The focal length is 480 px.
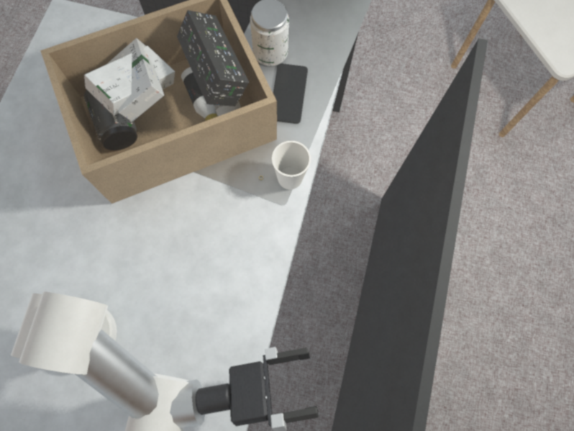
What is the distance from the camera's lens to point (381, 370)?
1122 mm

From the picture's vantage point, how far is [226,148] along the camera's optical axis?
105.7cm

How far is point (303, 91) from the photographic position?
3.783 feet

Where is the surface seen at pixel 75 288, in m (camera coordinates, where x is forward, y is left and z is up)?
(1.011, 0.445, -0.153)

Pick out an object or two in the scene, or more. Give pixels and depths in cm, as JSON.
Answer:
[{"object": "box", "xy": [140, 81], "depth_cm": 95.9}, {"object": "phone", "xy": [290, 92], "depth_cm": 115.1}, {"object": "jar", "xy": [270, 32], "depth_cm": 106.2}]

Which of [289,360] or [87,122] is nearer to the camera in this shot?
[289,360]

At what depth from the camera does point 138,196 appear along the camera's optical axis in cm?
107.5

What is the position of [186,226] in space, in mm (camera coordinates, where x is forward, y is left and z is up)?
(1056, 221, -24)

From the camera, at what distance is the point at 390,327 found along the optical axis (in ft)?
3.768

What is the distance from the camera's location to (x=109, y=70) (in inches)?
38.29

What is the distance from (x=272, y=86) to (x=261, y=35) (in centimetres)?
12.9

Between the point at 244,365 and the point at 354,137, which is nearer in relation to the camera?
the point at 244,365

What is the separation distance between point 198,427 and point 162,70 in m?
0.728

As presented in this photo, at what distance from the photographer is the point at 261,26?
1052mm

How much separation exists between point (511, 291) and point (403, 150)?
0.706 metres

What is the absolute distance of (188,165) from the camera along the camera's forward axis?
105.1 cm

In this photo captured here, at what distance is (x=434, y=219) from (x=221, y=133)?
1.549 ft

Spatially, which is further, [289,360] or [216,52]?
[216,52]
